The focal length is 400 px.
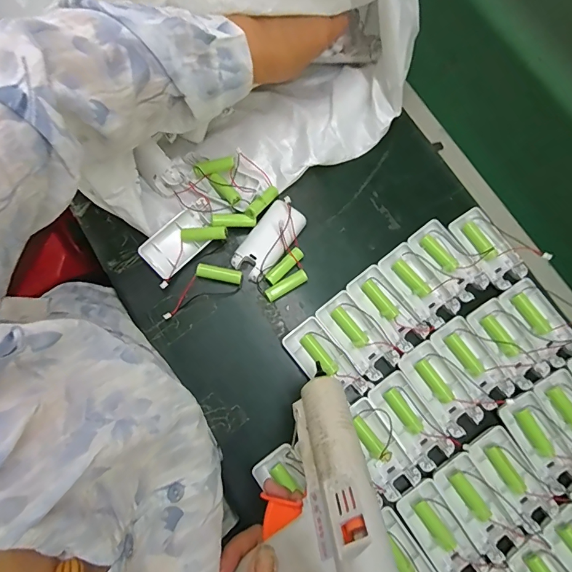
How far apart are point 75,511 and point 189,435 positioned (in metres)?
0.108

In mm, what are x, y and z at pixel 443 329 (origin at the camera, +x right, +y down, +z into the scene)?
(171, 47, 431)

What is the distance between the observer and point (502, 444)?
39.7cm

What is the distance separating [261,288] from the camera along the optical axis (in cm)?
44.6

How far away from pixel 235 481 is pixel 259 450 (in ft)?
0.118

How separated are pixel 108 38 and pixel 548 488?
1.777ft

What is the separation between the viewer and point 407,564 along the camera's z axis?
1.226 feet

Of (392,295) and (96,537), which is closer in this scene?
(96,537)

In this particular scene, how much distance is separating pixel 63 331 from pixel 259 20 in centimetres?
34.5

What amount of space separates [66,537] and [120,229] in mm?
332

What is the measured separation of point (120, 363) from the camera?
0.273 metres

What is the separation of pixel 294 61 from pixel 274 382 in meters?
0.344

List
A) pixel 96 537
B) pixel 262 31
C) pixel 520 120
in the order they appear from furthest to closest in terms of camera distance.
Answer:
pixel 520 120 → pixel 262 31 → pixel 96 537

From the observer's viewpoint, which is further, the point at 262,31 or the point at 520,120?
the point at 520,120

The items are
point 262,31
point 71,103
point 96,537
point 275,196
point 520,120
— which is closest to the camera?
point 96,537

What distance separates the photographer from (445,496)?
38.3cm

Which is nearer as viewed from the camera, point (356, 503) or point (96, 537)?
point (96, 537)

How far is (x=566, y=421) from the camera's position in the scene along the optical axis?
414 mm

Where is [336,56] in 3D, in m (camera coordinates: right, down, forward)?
(0.061, -0.281, 0.484)

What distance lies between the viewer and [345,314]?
432 mm

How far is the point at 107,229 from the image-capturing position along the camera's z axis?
0.457m

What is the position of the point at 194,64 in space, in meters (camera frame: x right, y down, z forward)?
(-0.078, -0.189, 0.338)

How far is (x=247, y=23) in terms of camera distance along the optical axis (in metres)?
0.387
